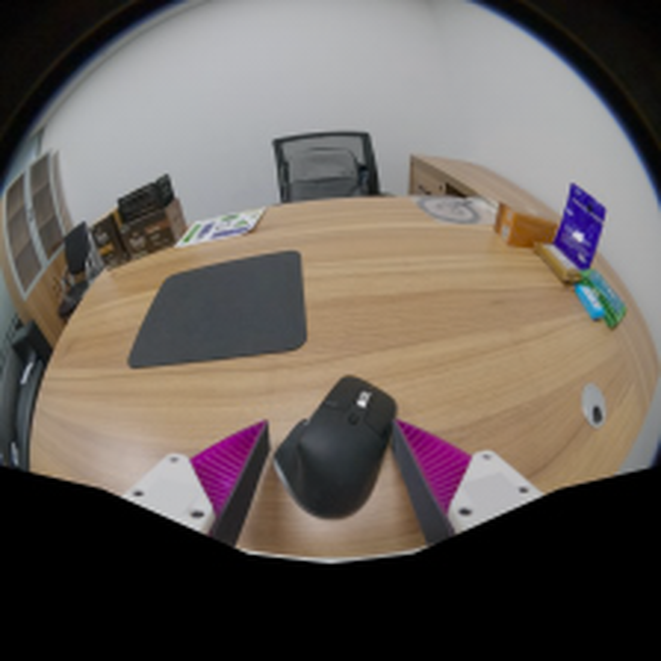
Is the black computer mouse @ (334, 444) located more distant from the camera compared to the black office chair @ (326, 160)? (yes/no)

No

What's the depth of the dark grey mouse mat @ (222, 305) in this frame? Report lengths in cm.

Close to 33.0 centimetres.

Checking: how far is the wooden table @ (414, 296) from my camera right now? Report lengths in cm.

Around 32.1 centimetres.

